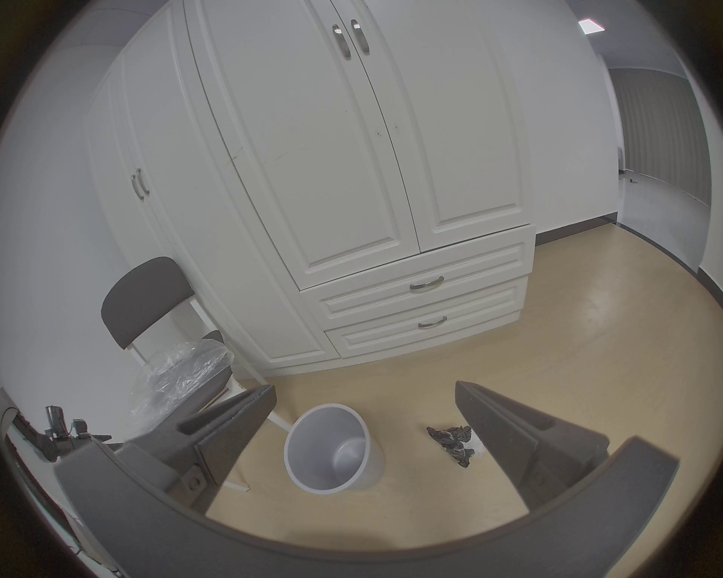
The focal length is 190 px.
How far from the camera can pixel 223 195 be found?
0.451 metres

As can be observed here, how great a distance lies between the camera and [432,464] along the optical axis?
16.99 inches

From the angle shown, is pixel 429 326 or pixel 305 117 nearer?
pixel 305 117

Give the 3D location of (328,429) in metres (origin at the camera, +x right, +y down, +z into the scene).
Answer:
(-0.099, 0.422, 0.506)

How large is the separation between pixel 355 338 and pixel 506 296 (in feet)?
1.963

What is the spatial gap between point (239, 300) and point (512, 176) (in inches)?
38.22

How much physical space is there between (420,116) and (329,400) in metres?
0.987

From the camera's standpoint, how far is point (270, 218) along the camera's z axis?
1.622 feet

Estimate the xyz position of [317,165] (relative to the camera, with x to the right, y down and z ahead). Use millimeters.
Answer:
(-108, -304, 426)

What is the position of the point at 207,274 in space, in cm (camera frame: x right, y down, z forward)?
(-55.3, -5.3, 59.0)

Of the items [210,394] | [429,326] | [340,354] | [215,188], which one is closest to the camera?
[210,394]

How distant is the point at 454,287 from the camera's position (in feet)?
1.952

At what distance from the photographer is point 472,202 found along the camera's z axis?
0.465 m

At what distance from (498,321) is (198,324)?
4.321 feet

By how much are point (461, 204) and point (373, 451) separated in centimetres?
66.5

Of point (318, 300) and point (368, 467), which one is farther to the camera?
point (318, 300)

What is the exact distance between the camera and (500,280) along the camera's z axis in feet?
1.902

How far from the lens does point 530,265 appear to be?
1.784 feet

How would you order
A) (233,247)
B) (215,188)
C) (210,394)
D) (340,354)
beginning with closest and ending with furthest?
1. (210,394)
2. (215,188)
3. (233,247)
4. (340,354)

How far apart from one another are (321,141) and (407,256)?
38.2cm

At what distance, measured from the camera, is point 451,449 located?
0.380 meters

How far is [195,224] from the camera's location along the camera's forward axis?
0.488 metres

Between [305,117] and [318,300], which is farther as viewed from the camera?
[318,300]
